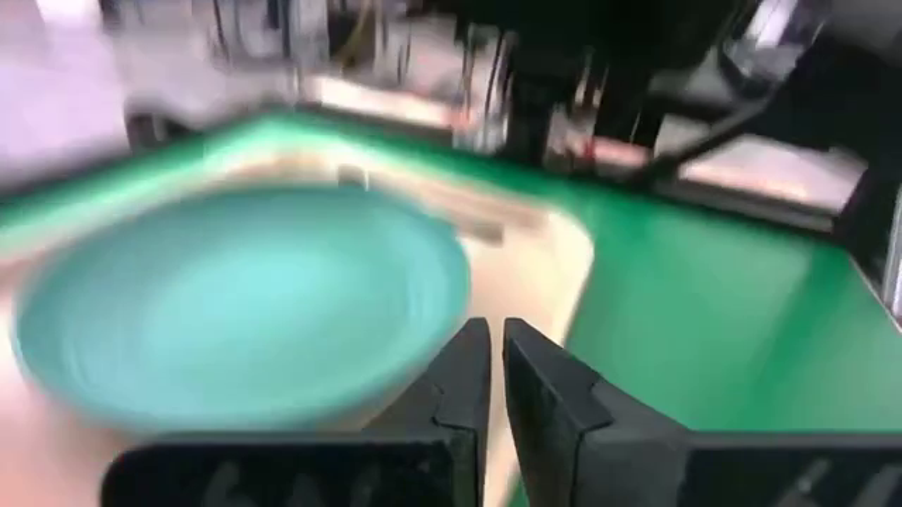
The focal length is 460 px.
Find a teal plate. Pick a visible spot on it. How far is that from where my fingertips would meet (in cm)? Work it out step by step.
Where the fingertips would meet: pixel (497, 337), depth ≈ 11.0 cm
Teal plate: pixel (241, 304), depth ≈ 31.3 cm
Ahead = object depth - fingertip depth = 31.3 - 11.0 = 20.3 cm
Right of the fingertips ≈ -15.7 cm
Down from the fingertips ≈ 1.4 cm
Straight-line distance = sqrt(ahead^2 + right^2 + down^2) = sqrt(20.3^2 + (-15.7)^2 + 1.4^2) = 25.7 cm
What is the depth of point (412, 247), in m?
0.352
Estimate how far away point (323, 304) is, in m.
0.323
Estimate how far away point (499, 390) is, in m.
0.097
